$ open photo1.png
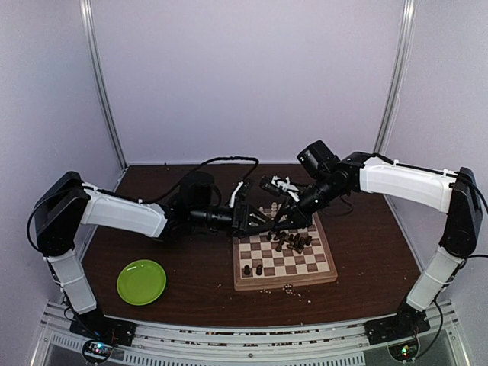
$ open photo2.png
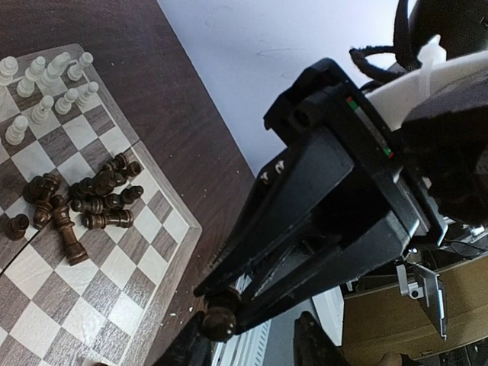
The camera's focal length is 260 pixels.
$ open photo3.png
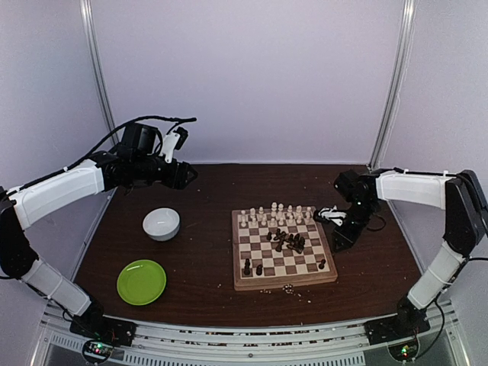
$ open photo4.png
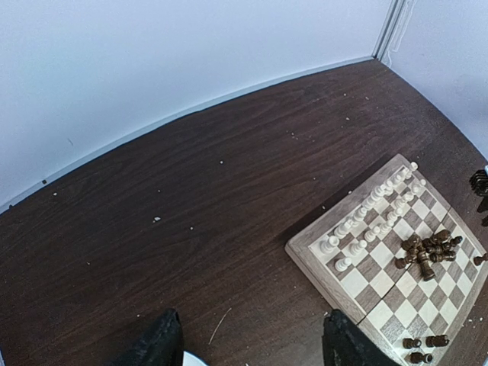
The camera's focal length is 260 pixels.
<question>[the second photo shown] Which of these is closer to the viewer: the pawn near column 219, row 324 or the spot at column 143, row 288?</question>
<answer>the pawn near column 219, row 324</answer>
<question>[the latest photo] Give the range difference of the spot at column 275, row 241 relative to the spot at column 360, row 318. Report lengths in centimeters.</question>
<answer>approximately 7.7 cm</answer>
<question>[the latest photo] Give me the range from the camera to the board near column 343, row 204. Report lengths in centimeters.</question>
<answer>approximately 36.3 cm</answer>
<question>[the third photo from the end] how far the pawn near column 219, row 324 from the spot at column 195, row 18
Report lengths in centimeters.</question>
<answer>approximately 63.8 cm</answer>
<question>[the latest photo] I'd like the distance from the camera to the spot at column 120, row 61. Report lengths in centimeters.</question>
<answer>approximately 34.1 cm</answer>
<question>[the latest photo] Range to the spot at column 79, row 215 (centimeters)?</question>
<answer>approximately 35.3 cm</answer>
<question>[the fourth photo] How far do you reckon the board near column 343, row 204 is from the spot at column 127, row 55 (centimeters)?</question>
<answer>approximately 40.9 cm</answer>
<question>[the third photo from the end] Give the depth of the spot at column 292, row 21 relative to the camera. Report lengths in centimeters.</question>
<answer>approximately 47.8 cm</answer>
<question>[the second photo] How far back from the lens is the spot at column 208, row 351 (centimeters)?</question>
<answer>approximately 7.4 cm</answer>
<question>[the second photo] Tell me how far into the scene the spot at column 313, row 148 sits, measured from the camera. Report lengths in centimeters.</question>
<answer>approximately 8.6 cm</answer>
